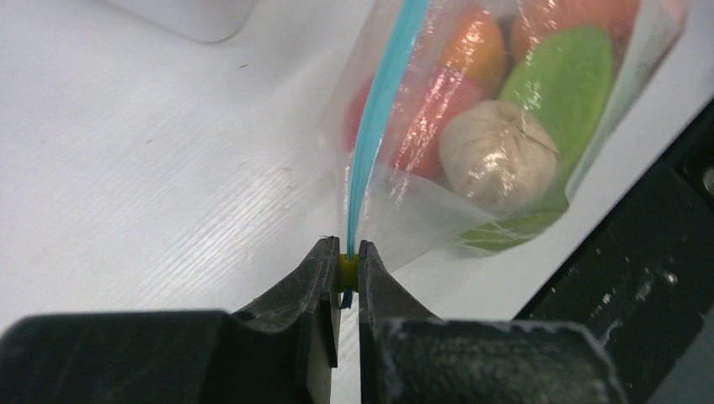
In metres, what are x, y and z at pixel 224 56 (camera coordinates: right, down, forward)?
(-0.109, -0.118, 0.287)

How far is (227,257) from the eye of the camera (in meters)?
0.277

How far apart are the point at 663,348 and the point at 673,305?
4.1 centimetres

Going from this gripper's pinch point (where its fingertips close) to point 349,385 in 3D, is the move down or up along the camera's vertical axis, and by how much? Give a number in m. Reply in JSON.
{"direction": "down", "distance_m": 0.124}

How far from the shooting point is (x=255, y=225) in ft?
0.925

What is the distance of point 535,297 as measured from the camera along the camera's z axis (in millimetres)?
316

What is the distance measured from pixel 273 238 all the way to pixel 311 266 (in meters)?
0.180

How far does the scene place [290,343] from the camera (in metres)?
0.060

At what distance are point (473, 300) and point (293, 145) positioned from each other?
0.196 meters

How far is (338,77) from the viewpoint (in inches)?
11.83

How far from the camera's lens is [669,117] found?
0.355 meters

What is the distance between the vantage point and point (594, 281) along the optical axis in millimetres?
326

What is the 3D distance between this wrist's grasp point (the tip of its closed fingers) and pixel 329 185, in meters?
0.150

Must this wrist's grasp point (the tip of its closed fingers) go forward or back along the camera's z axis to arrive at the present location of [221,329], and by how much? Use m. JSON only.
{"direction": "back", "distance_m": 0.111}

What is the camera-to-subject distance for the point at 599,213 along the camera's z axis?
333 mm

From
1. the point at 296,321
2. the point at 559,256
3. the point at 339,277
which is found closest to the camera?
the point at 296,321

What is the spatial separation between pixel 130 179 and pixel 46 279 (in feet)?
0.293

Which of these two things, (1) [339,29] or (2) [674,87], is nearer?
(1) [339,29]

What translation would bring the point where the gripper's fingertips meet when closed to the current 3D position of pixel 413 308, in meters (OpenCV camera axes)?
(0.016, 0.007, -0.067)

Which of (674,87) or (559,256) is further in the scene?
(674,87)

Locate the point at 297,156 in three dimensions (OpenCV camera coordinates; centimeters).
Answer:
(-5.1, -3.9, 29.1)

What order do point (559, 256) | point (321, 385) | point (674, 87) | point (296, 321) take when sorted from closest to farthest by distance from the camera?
1. point (296, 321)
2. point (321, 385)
3. point (559, 256)
4. point (674, 87)

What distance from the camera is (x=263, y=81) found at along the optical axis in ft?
0.956

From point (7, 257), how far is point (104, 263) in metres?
0.062

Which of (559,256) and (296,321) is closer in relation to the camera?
(296,321)

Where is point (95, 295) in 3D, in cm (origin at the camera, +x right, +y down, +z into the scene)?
(-19.2, 6.4, 26.0)

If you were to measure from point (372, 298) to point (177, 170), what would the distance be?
24.1cm
